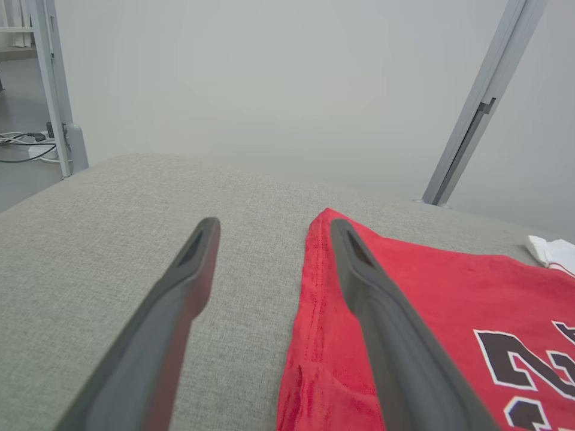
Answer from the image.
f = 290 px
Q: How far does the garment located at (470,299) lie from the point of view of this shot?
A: It's roughly 25.7 cm from the lens.
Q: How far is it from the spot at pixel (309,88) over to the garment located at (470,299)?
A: 54.9 cm
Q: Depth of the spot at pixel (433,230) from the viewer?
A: 35.9 cm.
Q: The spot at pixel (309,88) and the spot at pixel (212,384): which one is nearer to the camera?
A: Should be the spot at pixel (212,384).
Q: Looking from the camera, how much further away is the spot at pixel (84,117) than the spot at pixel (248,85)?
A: Around 14.0 cm, I think.
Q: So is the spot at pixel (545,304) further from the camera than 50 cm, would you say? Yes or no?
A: No
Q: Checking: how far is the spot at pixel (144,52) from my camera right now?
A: Around 68.5 cm.
